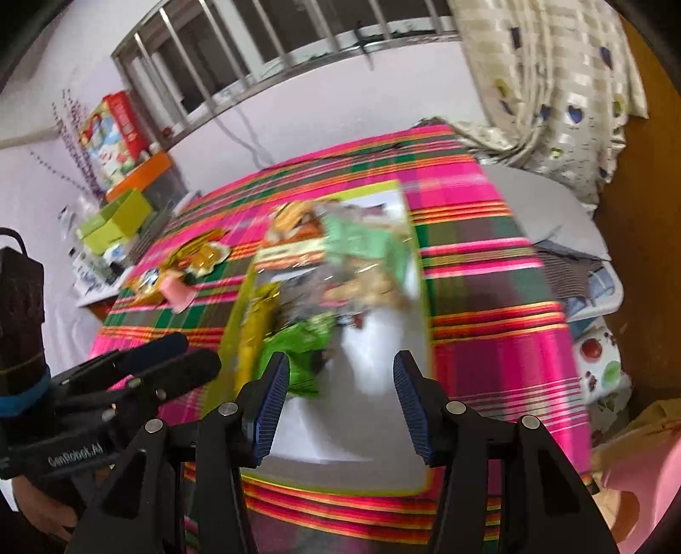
- Which is nearest the camera out of the point at (532, 194) and the point at (527, 252)? Answer in JSON.
- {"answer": "point at (527, 252)"}
- How far does the point at (163, 296) lie from the point of view of this shot? [cm] Roughly is fine. Answer in JSON.
- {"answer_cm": 33}
- From this vantage point, how far off is the point at (284, 87)? [cm] Roughly is fine. Answer in JSON.
- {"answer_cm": 55}
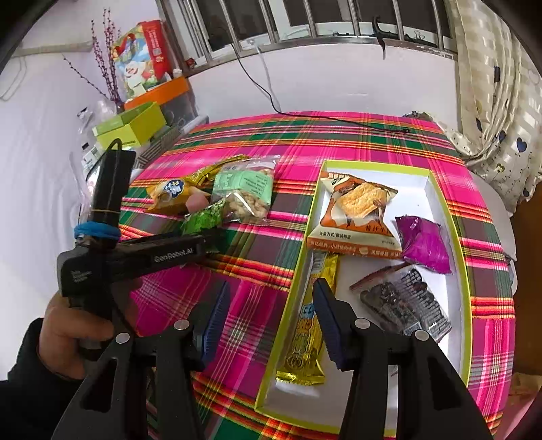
- Which is nearest the camera out of the point at (433, 145) and the point at (395, 171)? Answer in JSON.
- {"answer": "point at (395, 171)"}
- How far does the point at (293, 220) lie from the point of view of this shot? [cm] Roughly is fine. Answer in JSON.
- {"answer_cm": 25}
- From this vantage point, how far off is the point at (161, 301)? [cm] Roughly is fine. Answer in JSON.
- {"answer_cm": 21}
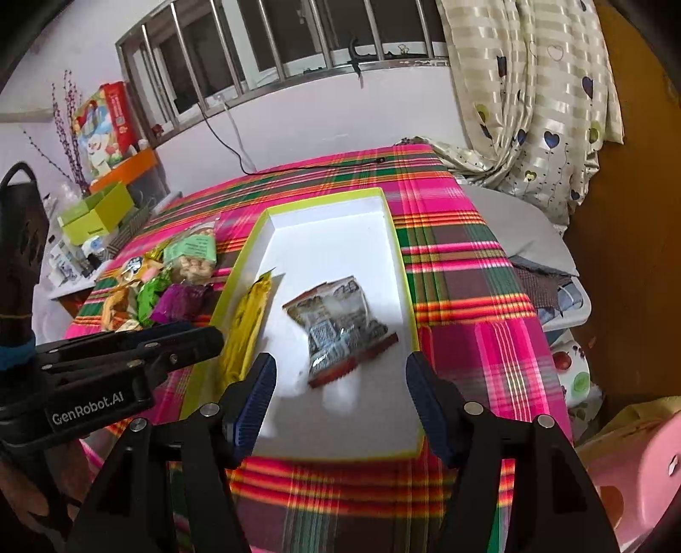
- Which is nearest the camera out of the point at (156, 433) and the point at (186, 349)? Answer in JSON.
- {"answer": "point at (156, 433)"}
- How far does the point at (124, 328) lie from the point of view of this shot? [cm] Roughly is fine. Answer in JSON.
- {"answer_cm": 23}
- From this vantage point, how far off is the point at (343, 295)? [cm] Roughly is fine. Answer in JSON.
- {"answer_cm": 20}
